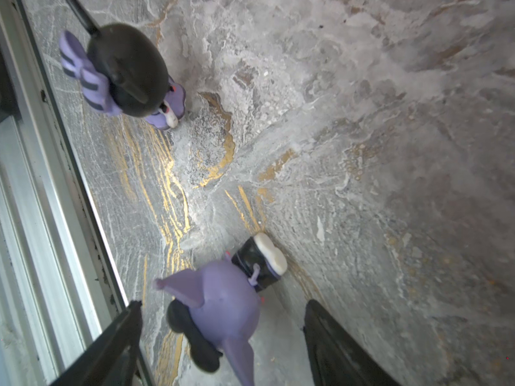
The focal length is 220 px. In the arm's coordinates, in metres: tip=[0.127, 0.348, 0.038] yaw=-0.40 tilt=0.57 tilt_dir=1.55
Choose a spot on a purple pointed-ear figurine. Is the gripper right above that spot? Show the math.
Purple pointed-ear figurine: at (213, 311)
Going straight down, the gripper lands at: (227, 313)
Gap right in the picture ≈ -0.003 m
Gap up in the picture ≈ 0.005 m
Picture right, in the arm's axes = (cos(yaw), sin(yaw)) = (cos(-0.40), sin(-0.40)) = (0.921, -0.389)
Picture up, in the arm's axes = (-sin(yaw), cos(yaw)) = (0.389, 0.921)
Move = gap right * picture right + gap up * picture up = -0.003 * (0.921, -0.389) + 0.005 * (0.389, 0.921) = (-0.001, 0.006) m
Goal = tip + move = (0.127, 0.348) + (-0.001, 0.006) = (0.126, 0.354) m
Length of the move = sqrt((-0.001)^2 + 0.006^2) = 0.006 m
Lined up (within 0.02 m)? 0.006 < 0.02, so yes
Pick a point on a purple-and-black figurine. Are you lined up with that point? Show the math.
Purple-and-black figurine: at (121, 70)
Going straight down, the gripper lands at: (227, 313)
Gap right in the picture ≈ -0.036 m
Gap up in the picture ≈ 0.092 m
Picture right, in the arm's axes = (cos(yaw), sin(yaw)) = (cos(-0.40), sin(-0.40)) = (0.921, -0.389)
Picture up, in the arm's axes = (-sin(yaw), cos(yaw)) = (0.389, 0.921)
Move = gap right * picture right + gap up * picture up = -0.036 * (0.921, -0.389) + 0.092 * (0.389, 0.921) = (0.003, 0.099) m
Goal = tip + move = (0.127, 0.348) + (0.003, 0.099) = (0.130, 0.447) m
Length of the move = sqrt(0.003^2 + 0.099^2) = 0.099 m
Lined up (within 0.02 m)? 0.099 >= 0.02, so no
